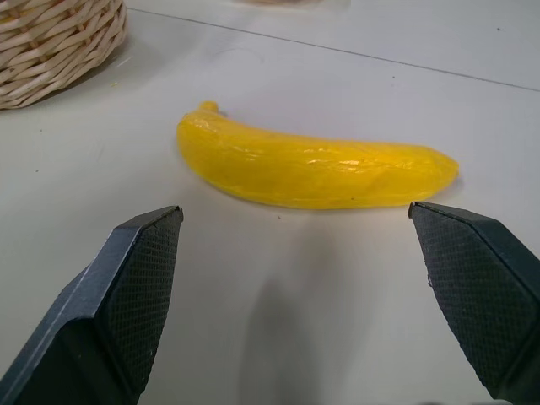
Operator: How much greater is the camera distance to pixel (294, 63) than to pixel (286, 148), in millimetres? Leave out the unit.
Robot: 102
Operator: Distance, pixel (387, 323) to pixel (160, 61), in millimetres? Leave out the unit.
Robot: 237
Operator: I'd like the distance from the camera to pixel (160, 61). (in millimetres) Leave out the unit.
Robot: 254
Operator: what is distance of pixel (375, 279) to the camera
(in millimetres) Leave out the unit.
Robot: 136
